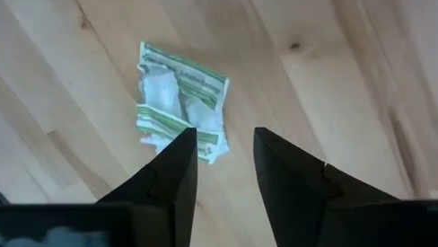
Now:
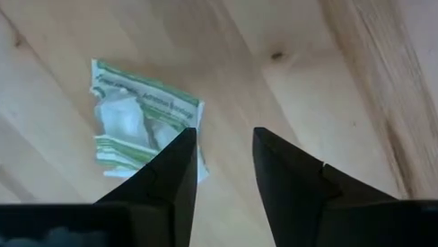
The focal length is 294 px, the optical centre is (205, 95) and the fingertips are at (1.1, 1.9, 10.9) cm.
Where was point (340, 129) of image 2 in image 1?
[348, 115]
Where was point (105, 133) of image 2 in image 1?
[145, 102]
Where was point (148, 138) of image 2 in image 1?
[180, 111]
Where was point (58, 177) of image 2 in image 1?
[101, 142]
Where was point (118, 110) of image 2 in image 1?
[158, 84]
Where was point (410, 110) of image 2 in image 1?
[412, 102]
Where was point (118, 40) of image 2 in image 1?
[163, 27]
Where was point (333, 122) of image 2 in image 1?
[342, 109]
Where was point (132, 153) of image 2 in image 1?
[166, 121]
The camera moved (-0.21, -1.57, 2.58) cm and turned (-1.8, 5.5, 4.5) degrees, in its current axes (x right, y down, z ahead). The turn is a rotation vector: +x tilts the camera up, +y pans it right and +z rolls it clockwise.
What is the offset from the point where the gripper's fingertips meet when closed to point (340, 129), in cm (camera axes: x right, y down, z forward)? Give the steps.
Match in image 1: (348, 115)
Lens distortion: small
Corrected for the turn = (348, 115) rotated by (1.8, -5.5, -4.5) degrees = (315, 95)
Parallax in y = 95 - 129 = -34 px
Pixels from centre = 95 - 95 = 0 px
Depth = (focal length * move down - pixels from centre * move ahead) / parallax = (294 * (-1.57) - 0 * 2.58) / (-34) = (-461.58 - 0) / (-34) = -461.58 / (-34) = 13.6 cm
Right of the camera = (x - centre x) * depth / focal length = (340 - 205) * 13.6 / 294 = 6.2 cm
Down from the camera = (y - centre y) * depth / focal length = (129 - 95) * 13.6 / 294 = 1.6 cm
Offset = (right, down, depth) - fingertips = (6.2, 1.6, 13.6) - (1.1, 1.9, 10.9) = (5.1, -0.3, 2.7) cm
Would the fingertips close on that exact spot? no
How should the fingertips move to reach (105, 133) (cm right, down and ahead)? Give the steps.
Match in image 1: (145, 102)
Lens distortion: small
Corrected for the turn = (145, 102) rotated by (1.8, -5.5, -4.5) degrees = (115, 99)
Parallax in y = 99 - 133 = -34 px
Pixels from centre = 99 - 95 = 4 px
Depth = (focal length * move down - pixels from centre * move ahead) / parallax = (294 * (-1.57) - 4 * 2.58) / (-34) = (-461.58 - 10.32) / (-34) = -471.9 / (-34) = 13.9 cm
Right of the camera = (x - centre x) * depth / focal length = (105 - 205) * 13.9 / 294 = -4.7 cm
Down from the camera = (y - centre y) * depth / focal length = (133 - 95) * 13.9 / 294 = 1.8 cm
Offset = (right, down, depth) - fingertips = (-4.7, 1.8, 13.9) - (1.1, 1.9, 10.9) = (-5.8, -0.1, 3.0) cm
Would the fingertips close on that exact spot? no
